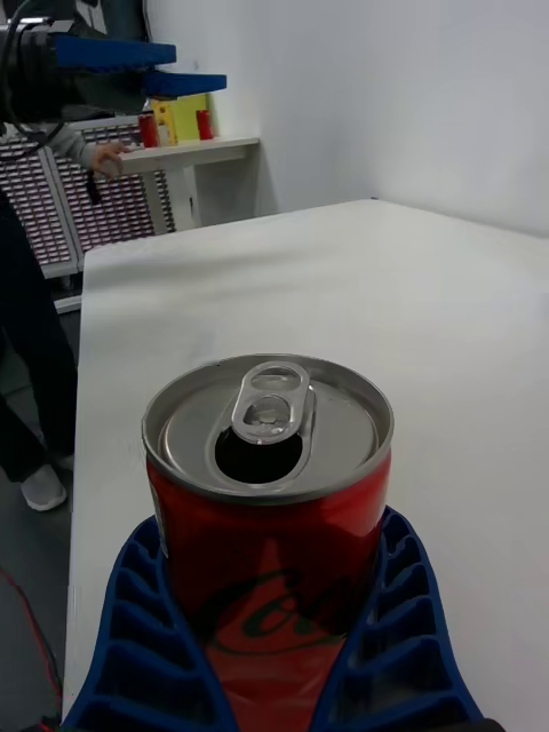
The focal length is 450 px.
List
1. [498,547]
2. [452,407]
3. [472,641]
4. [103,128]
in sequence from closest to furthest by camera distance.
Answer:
[472,641], [498,547], [452,407], [103,128]

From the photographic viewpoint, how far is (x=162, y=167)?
155.0 centimetres

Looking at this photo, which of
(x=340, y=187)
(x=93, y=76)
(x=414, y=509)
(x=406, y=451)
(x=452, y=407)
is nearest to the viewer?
(x=414, y=509)

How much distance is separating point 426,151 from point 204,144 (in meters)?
0.951

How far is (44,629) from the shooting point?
102.6 centimetres

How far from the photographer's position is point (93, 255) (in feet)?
2.514

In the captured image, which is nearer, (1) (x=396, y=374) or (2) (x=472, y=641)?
(2) (x=472, y=641)

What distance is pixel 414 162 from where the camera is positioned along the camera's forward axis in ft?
2.721

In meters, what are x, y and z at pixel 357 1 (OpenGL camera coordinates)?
(0.170, 0.715, -0.863)

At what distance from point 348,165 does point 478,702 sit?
3.582ft

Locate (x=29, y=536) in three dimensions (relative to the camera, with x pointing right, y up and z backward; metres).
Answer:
(-0.690, -0.481, -1.276)

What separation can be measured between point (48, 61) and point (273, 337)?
1.061ft

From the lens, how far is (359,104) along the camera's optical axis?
0.948m

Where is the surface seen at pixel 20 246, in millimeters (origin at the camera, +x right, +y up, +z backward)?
(-629, 310, -1122)

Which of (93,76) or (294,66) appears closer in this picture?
(93,76)

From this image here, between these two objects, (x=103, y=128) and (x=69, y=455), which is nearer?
(x=69, y=455)

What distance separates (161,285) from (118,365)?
21.3cm

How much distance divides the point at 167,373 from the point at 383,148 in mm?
769

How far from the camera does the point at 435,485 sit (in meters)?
0.238

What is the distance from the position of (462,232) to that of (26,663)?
120.4 centimetres

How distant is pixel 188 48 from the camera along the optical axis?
2.148 m

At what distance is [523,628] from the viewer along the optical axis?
0.170 m

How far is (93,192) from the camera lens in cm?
161.3
